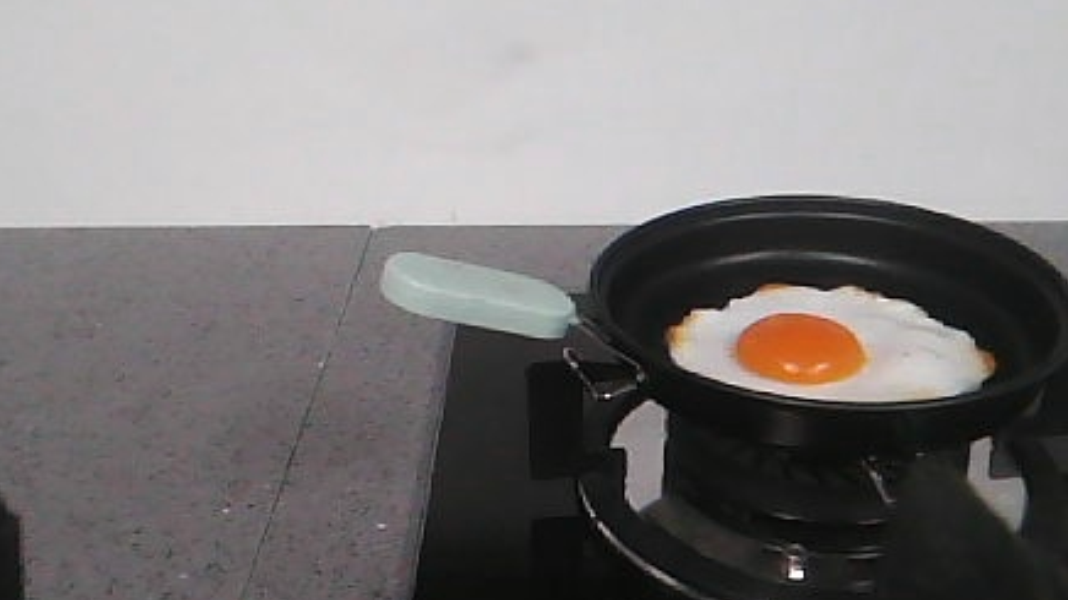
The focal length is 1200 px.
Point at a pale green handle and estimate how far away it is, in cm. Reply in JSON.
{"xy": [432, 287], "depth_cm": 37.7}
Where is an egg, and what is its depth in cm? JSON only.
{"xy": [846, 344], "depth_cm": 41.3}
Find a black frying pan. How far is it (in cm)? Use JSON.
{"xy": [711, 253], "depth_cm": 49.7}
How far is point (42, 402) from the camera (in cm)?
55.3
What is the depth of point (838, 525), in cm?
40.8
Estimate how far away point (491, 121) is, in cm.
69.6
